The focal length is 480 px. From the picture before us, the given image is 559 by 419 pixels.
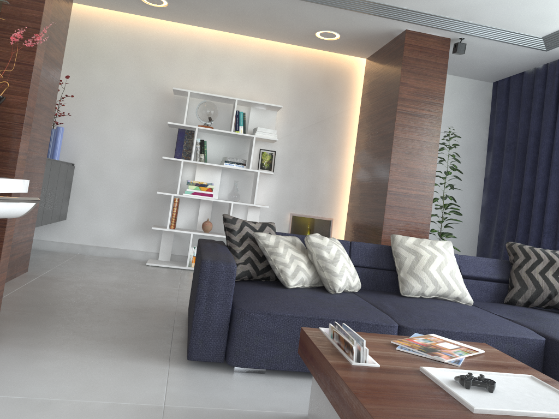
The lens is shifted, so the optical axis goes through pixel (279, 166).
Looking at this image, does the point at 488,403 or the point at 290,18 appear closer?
the point at 488,403

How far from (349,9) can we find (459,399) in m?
3.52

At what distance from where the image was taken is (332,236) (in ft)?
17.9

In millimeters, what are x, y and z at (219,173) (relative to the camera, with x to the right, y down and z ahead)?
(-655, 73, 5240)

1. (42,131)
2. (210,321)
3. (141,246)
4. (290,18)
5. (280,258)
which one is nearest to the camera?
(210,321)

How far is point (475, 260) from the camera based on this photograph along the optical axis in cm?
351

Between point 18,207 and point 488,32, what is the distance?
4031 mm

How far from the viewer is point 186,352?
2.44 m

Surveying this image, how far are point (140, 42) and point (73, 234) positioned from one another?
2143 mm

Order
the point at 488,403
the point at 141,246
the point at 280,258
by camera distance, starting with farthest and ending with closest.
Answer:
the point at 141,246 > the point at 280,258 > the point at 488,403

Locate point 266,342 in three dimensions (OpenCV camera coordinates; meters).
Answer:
(-0.06, 0.82, 2.24)

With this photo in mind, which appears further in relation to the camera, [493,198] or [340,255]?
[493,198]

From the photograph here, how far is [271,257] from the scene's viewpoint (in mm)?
2841

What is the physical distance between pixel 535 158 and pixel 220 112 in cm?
332

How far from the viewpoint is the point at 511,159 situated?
17.3ft

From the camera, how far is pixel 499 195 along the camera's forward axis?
5.44m

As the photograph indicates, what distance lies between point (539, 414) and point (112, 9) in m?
5.00

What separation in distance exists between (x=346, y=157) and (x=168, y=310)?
2.97 meters

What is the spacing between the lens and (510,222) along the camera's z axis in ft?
16.8

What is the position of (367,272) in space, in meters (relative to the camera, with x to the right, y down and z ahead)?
(0.59, 0.72, 3.27)

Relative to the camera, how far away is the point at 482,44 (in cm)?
461

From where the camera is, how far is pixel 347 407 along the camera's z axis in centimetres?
130
